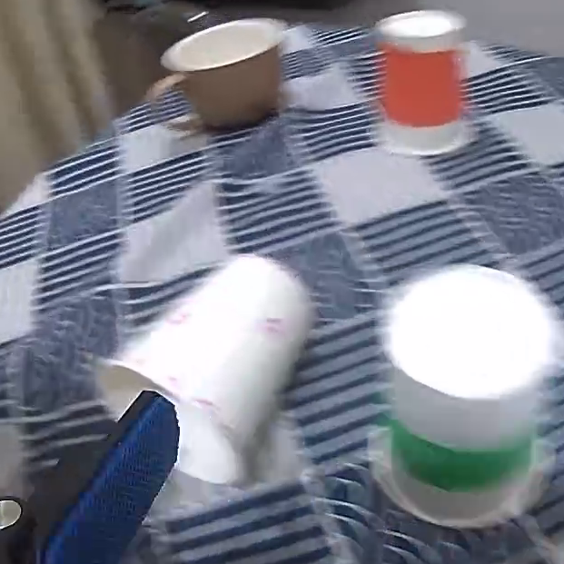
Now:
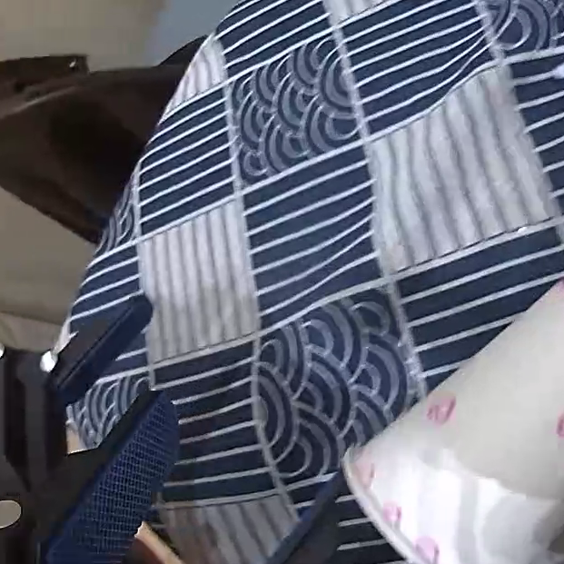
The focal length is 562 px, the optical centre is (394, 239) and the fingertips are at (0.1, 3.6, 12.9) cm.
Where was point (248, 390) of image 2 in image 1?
[11, 354]
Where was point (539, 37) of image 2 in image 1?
[242, 173]
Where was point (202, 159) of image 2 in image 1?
[17, 241]
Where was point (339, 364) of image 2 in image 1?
[74, 334]
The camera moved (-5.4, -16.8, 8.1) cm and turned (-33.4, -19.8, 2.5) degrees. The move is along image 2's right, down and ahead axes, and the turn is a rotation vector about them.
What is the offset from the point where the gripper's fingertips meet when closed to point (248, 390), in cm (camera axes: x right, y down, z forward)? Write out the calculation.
Match in image 1: (11, 354)
Lens distortion: too large to triangulate
Depth by eye ≈ 23.6 cm
Right of the camera ≈ -6.5 cm
Down from the camera ≈ 6.7 cm
From the fingertips = (right, down, depth) − fingertips = (-6.5, 6.7, 23.6) − (0.1, 3.6, 12.9) = (-6.6, 3.1, 10.7) cm
Is that point where the fingertips would close? no
